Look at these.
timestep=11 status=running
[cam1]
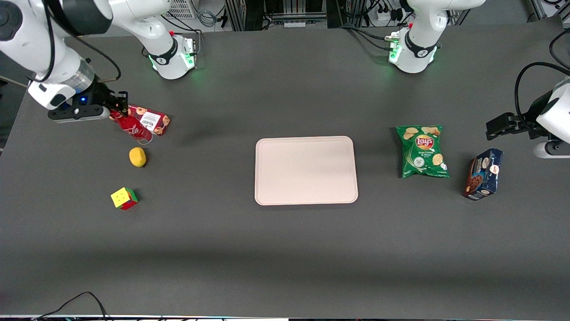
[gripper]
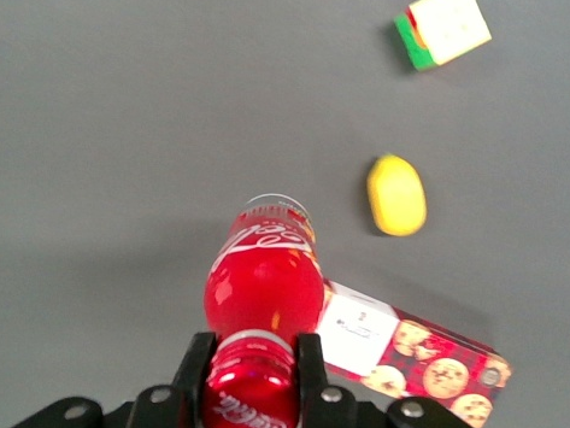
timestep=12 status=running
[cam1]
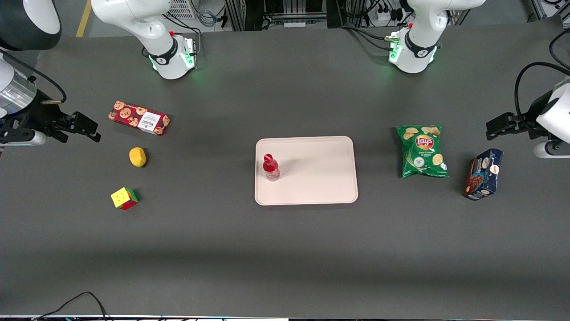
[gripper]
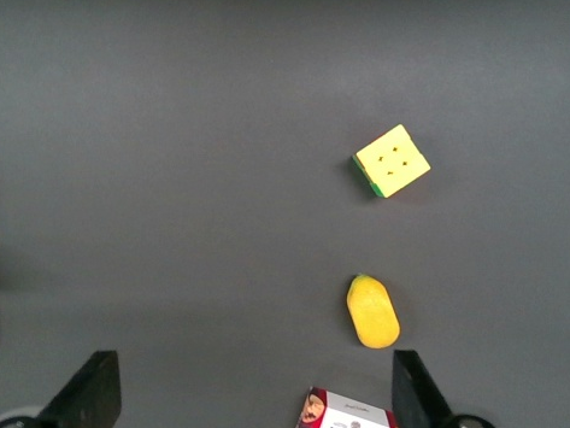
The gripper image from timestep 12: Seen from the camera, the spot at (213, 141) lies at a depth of 54.3 centimetres.
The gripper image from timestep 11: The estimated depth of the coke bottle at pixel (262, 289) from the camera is 17.7 centimetres.
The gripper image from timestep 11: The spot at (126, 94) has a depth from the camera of 46.4 centimetres.
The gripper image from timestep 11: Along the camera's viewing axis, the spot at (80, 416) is 10.3 centimetres out.
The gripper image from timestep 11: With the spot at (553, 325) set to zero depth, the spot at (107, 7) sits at -10.6 centimetres.
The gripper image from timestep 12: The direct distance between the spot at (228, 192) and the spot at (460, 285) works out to 29.4 centimetres.
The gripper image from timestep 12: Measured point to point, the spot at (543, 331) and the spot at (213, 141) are 44.8 centimetres apart.
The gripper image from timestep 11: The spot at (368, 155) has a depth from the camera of 49.4 centimetres.
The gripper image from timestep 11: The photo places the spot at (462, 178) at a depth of 50.5 centimetres.
